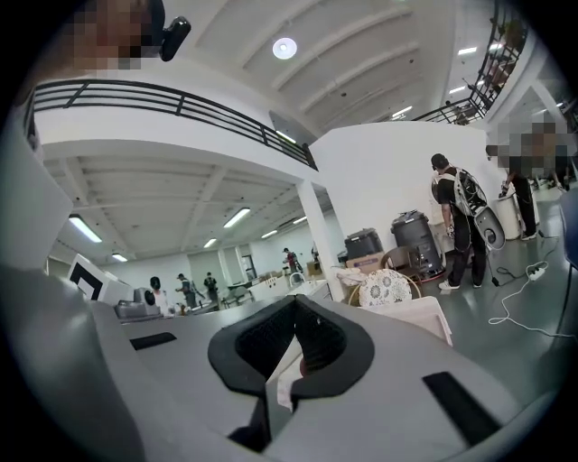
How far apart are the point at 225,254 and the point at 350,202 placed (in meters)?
4.514

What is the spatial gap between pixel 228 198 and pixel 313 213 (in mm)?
1737

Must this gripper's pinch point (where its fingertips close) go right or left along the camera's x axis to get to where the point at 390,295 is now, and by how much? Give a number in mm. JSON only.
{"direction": "right", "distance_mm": 729}

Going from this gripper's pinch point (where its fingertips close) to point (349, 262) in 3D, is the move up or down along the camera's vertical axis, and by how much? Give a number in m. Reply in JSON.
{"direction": "down", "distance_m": 0.464}

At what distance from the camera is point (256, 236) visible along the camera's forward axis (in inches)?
190.66

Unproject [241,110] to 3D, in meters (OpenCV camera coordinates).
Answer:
(-1.029, -2.353, 2.090)

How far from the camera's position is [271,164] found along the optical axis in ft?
6.020

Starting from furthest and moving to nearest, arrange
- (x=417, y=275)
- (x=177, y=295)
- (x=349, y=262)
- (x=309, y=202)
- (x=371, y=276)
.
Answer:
(x=177, y=295) > (x=309, y=202) > (x=349, y=262) > (x=417, y=275) > (x=371, y=276)

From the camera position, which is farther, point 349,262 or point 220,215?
point 220,215

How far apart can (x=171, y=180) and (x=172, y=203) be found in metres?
0.675

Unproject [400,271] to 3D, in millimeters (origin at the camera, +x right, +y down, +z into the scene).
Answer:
(1484, 583, 1566)

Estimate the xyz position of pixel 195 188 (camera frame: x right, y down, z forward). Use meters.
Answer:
(-1.618, -0.680, 1.915)

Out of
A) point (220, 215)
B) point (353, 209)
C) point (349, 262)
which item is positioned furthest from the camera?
point (220, 215)

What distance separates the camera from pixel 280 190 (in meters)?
3.090

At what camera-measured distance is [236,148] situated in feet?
4.698

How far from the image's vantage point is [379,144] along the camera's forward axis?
2.272 m

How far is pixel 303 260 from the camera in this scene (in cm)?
533.8

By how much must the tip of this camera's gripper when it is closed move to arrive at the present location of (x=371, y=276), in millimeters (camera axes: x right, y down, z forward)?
(633, 328, 870)

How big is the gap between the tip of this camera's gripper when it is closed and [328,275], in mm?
2344

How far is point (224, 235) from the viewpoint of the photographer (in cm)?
475.3

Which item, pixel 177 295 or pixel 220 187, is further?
pixel 177 295

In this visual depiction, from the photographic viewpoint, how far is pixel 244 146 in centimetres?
154.5

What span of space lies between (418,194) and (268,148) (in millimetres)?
2760

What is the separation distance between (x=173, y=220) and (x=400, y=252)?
4320 mm

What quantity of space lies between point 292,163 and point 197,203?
6.180 ft

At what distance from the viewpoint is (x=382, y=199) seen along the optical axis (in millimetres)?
2383

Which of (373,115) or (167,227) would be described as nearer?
(167,227)
